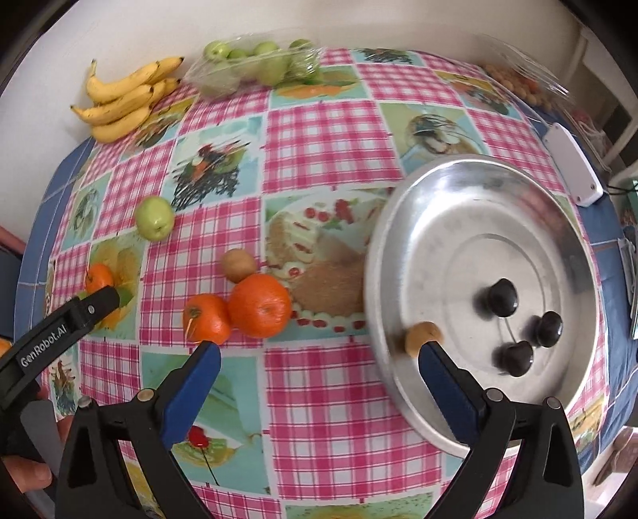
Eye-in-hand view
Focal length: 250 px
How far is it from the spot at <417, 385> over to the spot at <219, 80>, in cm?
Estimated: 37.5 centimeters.
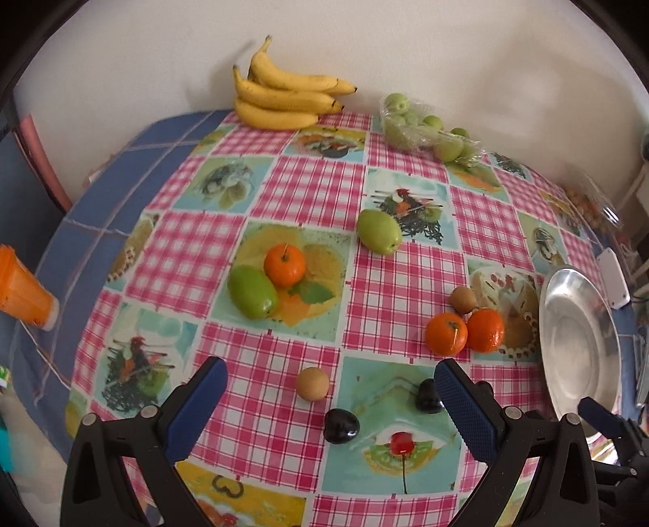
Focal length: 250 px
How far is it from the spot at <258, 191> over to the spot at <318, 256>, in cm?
Estimated: 12.6 centimeters.
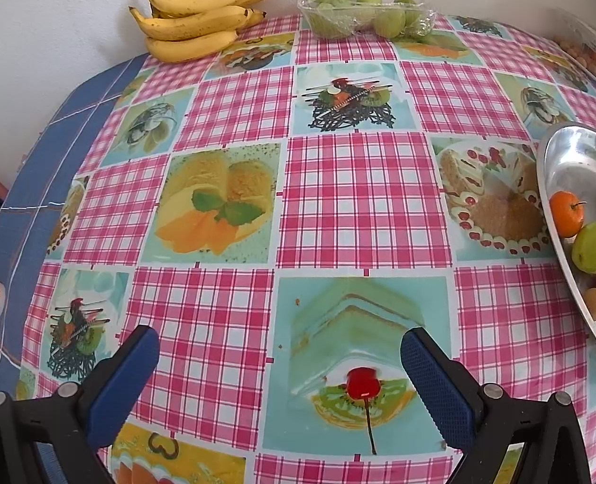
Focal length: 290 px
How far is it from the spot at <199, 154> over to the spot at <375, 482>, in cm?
Estimated: 30.2 centimeters.
